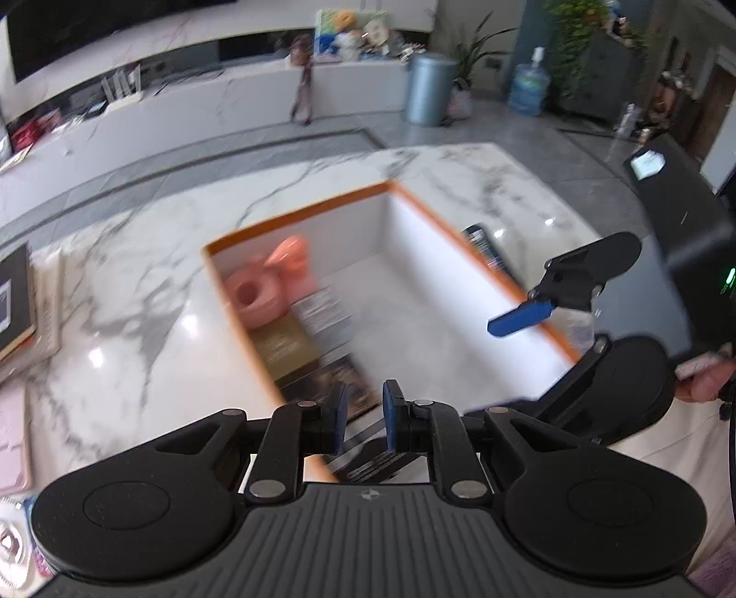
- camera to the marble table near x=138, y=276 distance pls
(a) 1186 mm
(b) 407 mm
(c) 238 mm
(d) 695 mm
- (b)
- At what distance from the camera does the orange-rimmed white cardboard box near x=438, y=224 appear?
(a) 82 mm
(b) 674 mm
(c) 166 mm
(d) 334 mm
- (d)
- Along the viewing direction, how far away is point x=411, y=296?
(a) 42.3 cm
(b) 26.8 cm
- (a)
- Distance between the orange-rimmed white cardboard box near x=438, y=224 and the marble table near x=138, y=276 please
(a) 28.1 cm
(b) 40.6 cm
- (b)
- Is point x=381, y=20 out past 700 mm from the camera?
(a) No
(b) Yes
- (b)
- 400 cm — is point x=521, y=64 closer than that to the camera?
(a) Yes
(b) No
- (a)
